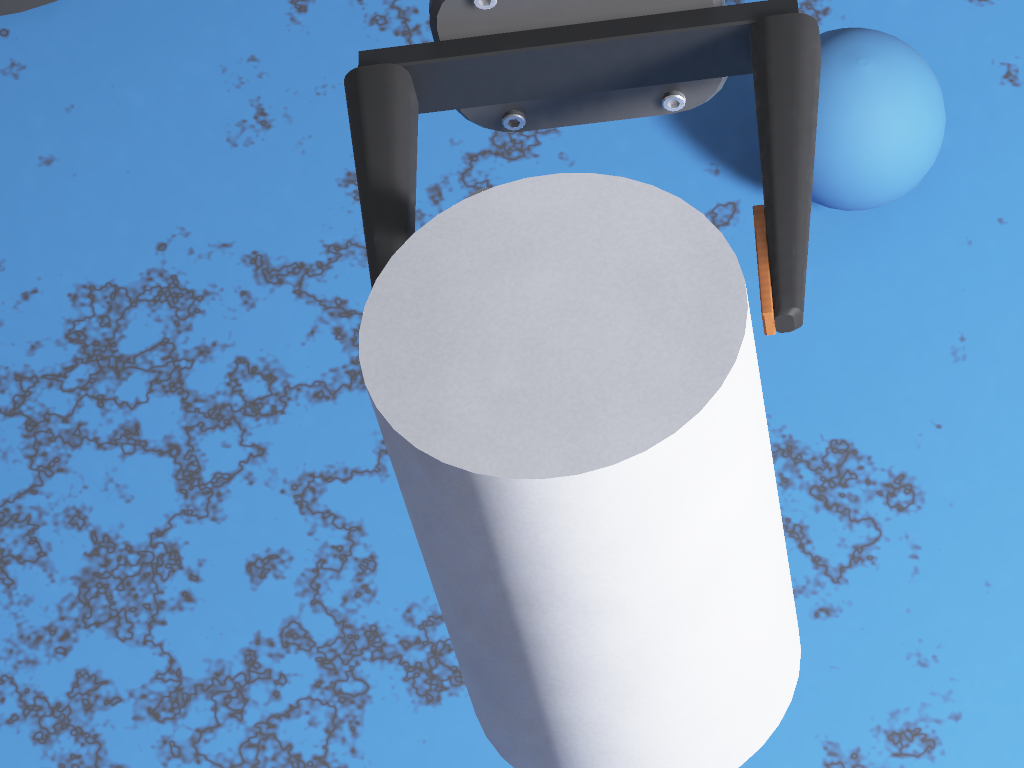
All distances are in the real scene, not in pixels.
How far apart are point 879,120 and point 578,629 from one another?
1.292 ft

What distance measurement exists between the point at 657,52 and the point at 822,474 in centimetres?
28.9

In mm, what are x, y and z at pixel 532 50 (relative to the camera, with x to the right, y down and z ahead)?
(4, -68, 563)

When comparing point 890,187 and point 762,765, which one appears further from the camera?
point 890,187

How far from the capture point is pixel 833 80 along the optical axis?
0.837 m

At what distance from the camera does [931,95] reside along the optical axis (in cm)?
84.5

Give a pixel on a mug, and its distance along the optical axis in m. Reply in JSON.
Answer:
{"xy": [589, 472], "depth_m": 0.438}

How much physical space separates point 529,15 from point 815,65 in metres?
0.059

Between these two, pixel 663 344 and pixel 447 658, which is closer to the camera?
pixel 663 344

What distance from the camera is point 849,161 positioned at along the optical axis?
838 millimetres

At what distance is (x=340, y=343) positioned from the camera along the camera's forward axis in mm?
851

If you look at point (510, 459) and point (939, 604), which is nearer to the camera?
point (510, 459)

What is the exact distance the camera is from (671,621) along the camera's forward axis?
0.476m

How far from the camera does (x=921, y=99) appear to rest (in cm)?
84.0

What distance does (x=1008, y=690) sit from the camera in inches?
31.18

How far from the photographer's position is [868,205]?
85.5 cm

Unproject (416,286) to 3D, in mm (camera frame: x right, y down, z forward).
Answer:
(-16, -16, 468)
